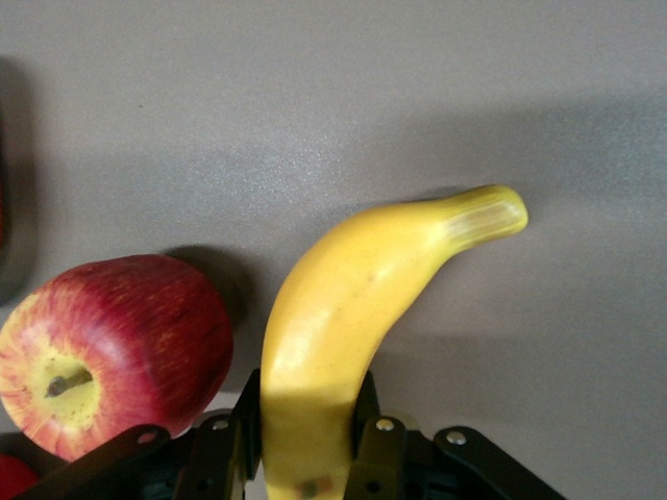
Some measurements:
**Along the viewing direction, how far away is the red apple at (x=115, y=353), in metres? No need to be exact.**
around 0.12 m

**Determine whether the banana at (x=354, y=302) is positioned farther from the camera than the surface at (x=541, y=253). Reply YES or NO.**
NO

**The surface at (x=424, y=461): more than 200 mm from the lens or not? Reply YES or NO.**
NO

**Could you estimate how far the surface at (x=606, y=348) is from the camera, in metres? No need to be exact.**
around 0.14 m

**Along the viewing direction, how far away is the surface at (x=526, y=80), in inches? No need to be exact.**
around 5 in

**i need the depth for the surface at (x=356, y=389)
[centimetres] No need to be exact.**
around 13 cm

